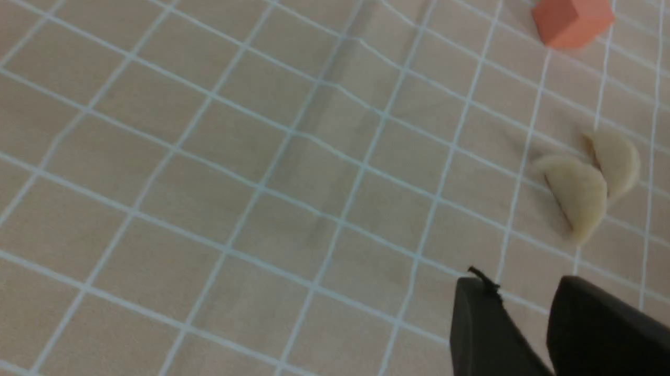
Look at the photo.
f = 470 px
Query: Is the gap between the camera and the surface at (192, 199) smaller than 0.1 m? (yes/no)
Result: no
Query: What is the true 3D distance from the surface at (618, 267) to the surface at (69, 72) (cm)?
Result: 34 cm
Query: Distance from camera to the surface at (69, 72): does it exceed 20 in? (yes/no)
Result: no
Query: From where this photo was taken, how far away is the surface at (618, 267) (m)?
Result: 0.30 m
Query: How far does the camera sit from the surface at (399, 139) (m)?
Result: 0.29 m
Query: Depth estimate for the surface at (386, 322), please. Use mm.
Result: 244 mm
